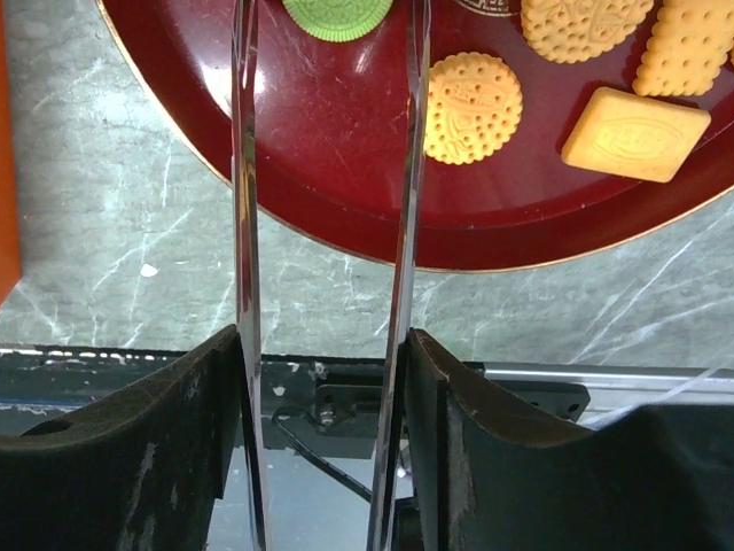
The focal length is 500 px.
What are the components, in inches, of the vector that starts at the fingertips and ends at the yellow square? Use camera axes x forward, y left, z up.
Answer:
(2.8, -5.3, 3.1)
